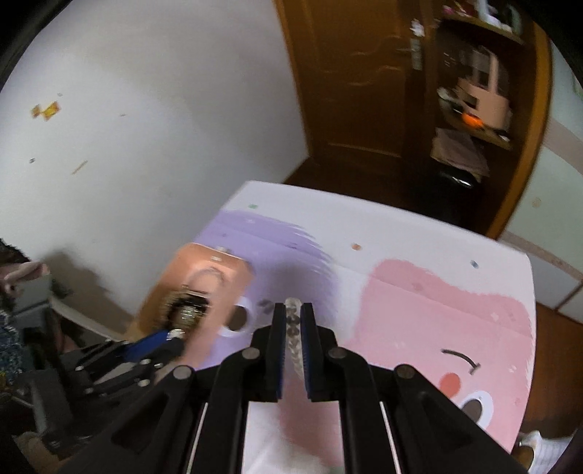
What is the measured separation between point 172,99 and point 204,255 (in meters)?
0.752

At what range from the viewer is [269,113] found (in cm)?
114.6

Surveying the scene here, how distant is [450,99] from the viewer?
64.8cm

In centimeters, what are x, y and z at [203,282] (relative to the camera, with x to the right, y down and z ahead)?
(-15.0, 5.2, 35.2)

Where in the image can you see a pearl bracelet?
(293, 339)

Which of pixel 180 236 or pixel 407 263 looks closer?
pixel 407 263

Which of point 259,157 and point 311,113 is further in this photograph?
point 311,113

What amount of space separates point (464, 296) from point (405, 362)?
13.9 cm

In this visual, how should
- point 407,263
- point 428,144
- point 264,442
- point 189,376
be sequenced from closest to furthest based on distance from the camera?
point 189,376
point 264,442
point 407,263
point 428,144

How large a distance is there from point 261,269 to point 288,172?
1.320m

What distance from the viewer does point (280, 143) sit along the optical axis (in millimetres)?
1345

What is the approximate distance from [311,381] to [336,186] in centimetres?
156.5

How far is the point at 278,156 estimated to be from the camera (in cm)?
137.7

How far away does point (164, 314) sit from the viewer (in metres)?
0.300

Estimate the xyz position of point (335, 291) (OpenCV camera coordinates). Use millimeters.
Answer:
(61, 56, 307)

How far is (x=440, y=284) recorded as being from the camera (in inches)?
10.89

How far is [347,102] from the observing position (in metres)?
1.179

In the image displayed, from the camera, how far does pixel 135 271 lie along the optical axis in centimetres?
76.4
